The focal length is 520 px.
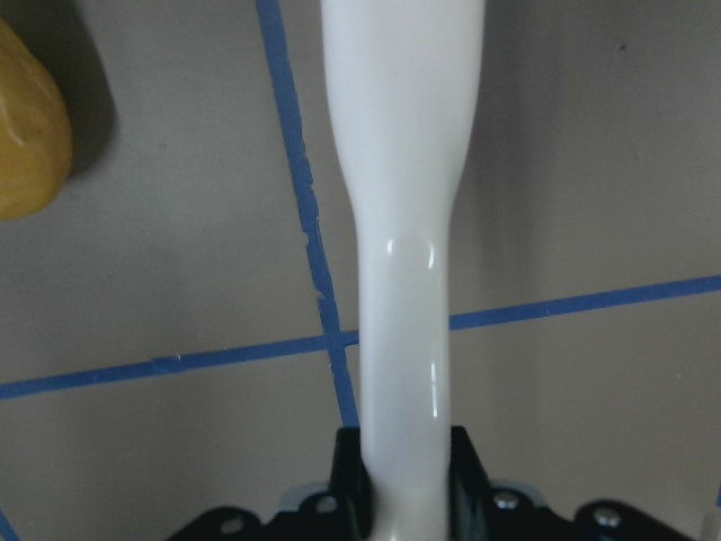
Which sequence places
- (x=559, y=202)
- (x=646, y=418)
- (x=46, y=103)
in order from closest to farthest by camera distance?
(x=46, y=103) < (x=559, y=202) < (x=646, y=418)

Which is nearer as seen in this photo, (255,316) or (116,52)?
(116,52)

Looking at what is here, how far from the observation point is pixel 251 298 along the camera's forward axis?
278 mm

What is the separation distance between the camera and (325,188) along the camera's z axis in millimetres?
254

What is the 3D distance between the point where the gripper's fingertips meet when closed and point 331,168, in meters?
0.143

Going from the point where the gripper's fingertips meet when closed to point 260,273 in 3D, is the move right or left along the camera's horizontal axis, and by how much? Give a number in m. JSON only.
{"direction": "left", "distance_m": 0.066}

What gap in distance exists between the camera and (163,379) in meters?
0.297

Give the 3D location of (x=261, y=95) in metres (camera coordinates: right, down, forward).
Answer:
(-0.047, -0.077, 0.235)

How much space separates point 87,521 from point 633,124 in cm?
40.3

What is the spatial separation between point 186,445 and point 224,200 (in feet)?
0.529

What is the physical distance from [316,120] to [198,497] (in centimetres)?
25.3

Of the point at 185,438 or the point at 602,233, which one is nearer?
the point at 602,233

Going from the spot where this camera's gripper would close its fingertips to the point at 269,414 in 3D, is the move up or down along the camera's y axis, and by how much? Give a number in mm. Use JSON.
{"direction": "down", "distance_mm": 28}

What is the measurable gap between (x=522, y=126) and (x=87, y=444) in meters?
0.307

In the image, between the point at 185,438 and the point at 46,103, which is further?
the point at 185,438

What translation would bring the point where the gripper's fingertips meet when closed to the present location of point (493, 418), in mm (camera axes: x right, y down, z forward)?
(67, 33, 158)

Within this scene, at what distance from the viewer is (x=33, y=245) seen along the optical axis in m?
0.259

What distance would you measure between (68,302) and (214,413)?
10.2 cm

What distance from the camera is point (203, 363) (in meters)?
0.294

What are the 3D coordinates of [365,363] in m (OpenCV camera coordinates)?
(0.000, 0.024, 0.127)

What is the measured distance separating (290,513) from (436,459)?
0.123 feet

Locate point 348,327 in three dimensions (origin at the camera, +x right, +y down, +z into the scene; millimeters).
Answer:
(-10, 33, 288)

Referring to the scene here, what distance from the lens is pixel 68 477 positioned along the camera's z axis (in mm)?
325

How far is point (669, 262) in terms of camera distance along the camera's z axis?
0.280m

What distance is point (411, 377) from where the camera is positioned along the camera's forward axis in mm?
123

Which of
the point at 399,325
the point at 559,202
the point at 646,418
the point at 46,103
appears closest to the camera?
the point at 399,325

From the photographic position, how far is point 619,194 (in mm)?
262
